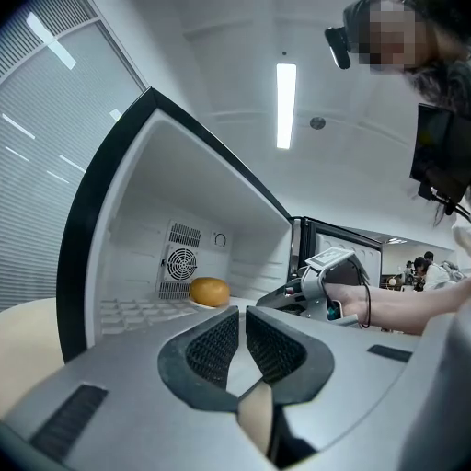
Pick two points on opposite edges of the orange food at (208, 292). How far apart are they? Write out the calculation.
Actual size ≈ 8.2 cm
Endpoints: (189, 292), (229, 292)
Size in pixels = 229 − 189 = 40 px
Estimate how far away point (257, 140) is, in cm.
217.8
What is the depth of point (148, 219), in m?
0.262
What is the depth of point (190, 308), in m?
0.260
